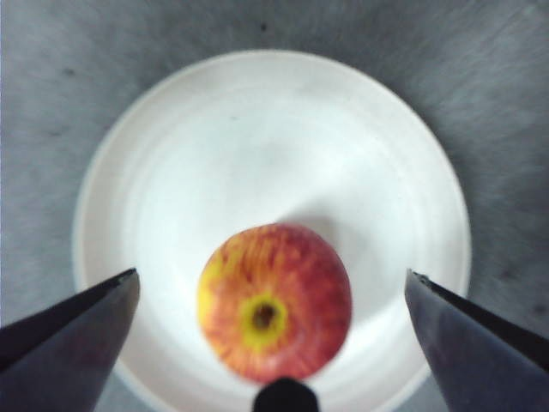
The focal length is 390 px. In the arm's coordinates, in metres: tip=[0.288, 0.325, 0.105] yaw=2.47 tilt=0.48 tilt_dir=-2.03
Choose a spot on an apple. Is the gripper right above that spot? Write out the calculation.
Apple: pixel (275, 300)
Spot straight below the gripper: (286, 274)
Error right in the picture: about -0.004 m
Error up in the picture: about -0.011 m
Picture right, in the arm's axes = (cos(yaw), sin(yaw)) = (cos(2.47), sin(2.47)) = (-0.783, 0.622)
Picture up, in the arm's axes = (-sin(yaw), cos(yaw)) = (-0.622, -0.783)
Move = error right * picture right + error up * picture up = -0.004 * (-0.783, 0.622) + (-0.011) * (-0.622, -0.783) = (0.010, 0.006) m
Target = tip + move = (0.288, 0.325) + (0.010, 0.006) = (0.298, 0.331) m
Length of the move = sqrt(0.010^2 + 0.006^2) = 0.012 m
Lined up (within 0.02 m)? 0.012 < 0.02, so yes
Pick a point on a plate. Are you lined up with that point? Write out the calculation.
Plate: pixel (256, 129)
Spot straight below the gripper: (286, 274)
Error right in the picture: about -0.023 m
Error up in the picture: about 0.077 m
Picture right, in the arm's axes = (cos(yaw), sin(yaw)) = (cos(2.47), sin(2.47)) = (-0.783, 0.622)
Picture up, in the arm's axes = (-sin(yaw), cos(yaw)) = (-0.622, -0.783)
Move = error right * picture right + error up * picture up = -0.023 * (-0.783, 0.622) + 0.077 * (-0.622, -0.783) = (-0.030, -0.075) m
Target = tip + move = (0.288, 0.325) + (-0.030, -0.075) = (0.258, 0.250) m
Length of the move = sqrt((-0.030)^2 + (-0.075)^2) = 0.081 m
Lined up (within 0.02 m)? 0.081 >= 0.02, so no
